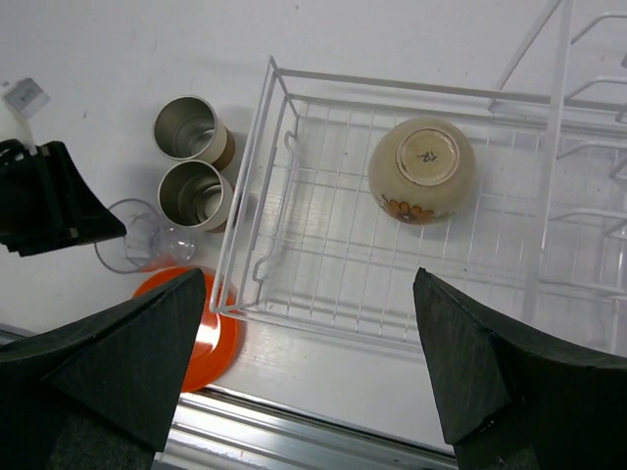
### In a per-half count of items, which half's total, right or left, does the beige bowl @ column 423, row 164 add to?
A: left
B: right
B

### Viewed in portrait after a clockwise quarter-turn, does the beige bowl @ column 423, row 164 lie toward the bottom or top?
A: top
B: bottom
B

